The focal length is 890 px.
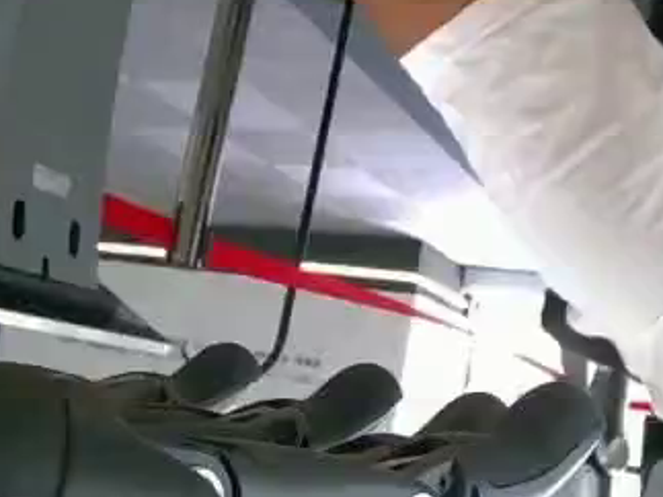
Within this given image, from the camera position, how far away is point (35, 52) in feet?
3.71

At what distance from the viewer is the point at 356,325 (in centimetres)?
567.8

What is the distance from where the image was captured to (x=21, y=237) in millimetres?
1105

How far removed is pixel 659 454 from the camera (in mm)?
1744

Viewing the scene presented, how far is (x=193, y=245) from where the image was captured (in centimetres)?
149.9

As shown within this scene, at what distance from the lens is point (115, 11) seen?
1249 millimetres

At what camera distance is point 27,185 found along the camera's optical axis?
1.12 metres

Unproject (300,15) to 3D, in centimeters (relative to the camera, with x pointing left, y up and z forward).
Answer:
(9.4, 70.6, 265.9)

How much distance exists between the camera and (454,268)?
6.17 metres

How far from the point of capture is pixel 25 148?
3.675 feet
